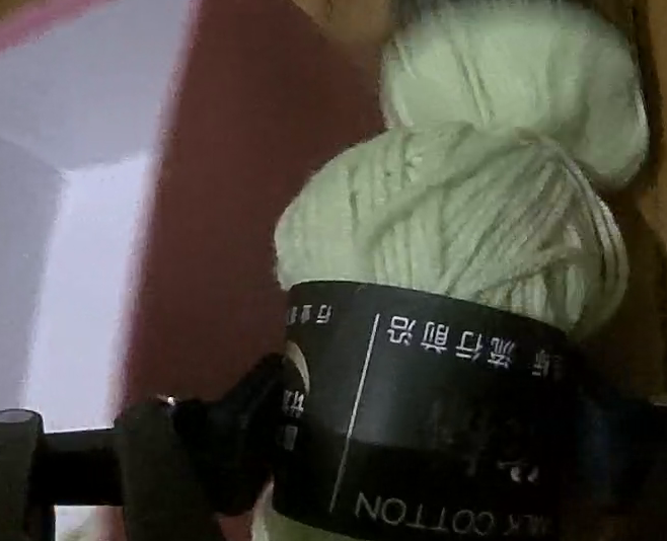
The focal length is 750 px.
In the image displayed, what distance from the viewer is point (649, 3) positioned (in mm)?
230

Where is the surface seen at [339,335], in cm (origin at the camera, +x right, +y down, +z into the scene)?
(0.1, 1.0, 11.8)

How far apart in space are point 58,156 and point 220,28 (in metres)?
0.190

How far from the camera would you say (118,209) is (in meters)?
0.336

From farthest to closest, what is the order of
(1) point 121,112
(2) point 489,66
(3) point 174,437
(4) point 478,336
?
(1) point 121,112
(2) point 489,66
(4) point 478,336
(3) point 174,437

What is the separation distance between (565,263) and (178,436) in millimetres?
66

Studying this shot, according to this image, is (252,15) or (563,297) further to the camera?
(252,15)

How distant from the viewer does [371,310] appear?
117mm

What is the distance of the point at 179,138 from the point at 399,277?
0.072m

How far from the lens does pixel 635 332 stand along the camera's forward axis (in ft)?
0.665

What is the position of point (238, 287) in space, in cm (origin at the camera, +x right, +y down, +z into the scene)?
(-2.2, 0.4, 17.6)

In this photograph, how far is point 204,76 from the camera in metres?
0.176

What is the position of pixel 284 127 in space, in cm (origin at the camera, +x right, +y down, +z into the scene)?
(-1.3, -3.8, 19.9)

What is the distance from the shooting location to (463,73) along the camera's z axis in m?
0.163

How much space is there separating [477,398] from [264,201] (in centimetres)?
9.4

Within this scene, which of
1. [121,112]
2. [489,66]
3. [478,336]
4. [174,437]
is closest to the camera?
[174,437]

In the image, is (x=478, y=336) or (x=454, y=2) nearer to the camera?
(x=478, y=336)

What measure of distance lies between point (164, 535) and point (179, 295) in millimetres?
94

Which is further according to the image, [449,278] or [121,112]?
[121,112]

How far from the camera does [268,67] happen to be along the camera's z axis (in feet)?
0.650

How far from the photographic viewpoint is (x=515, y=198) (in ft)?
0.394

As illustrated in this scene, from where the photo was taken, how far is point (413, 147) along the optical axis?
12.9 cm
